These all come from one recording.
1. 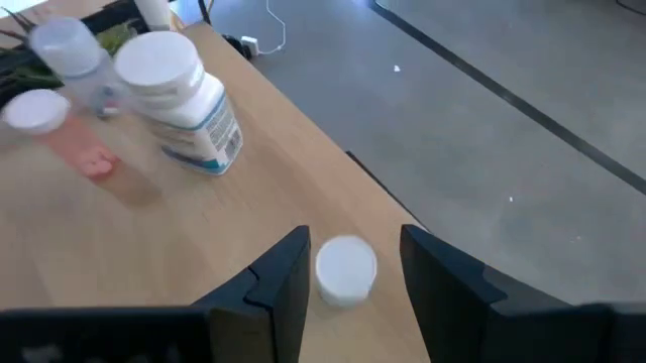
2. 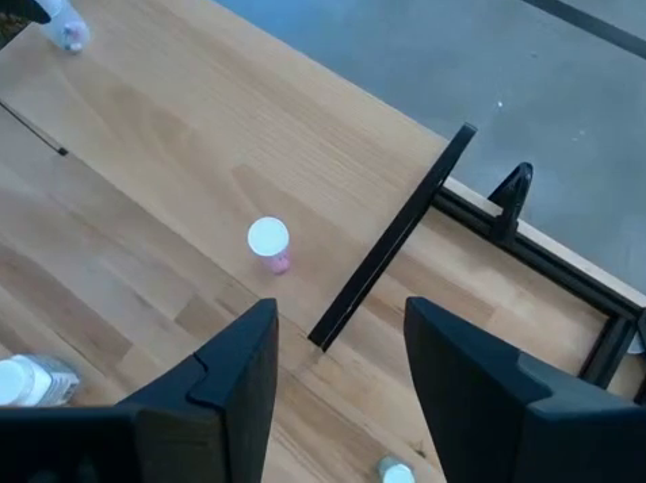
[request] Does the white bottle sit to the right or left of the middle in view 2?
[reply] left
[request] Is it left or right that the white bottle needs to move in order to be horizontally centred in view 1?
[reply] right
